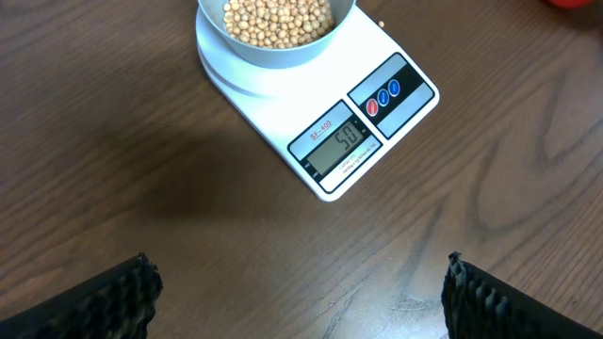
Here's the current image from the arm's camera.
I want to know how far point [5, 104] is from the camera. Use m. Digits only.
0.280

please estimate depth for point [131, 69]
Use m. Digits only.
0.293

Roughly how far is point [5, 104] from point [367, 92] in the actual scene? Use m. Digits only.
0.333

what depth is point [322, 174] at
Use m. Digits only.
0.261

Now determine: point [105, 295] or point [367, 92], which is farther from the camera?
point [367, 92]

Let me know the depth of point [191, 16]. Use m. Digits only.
0.308

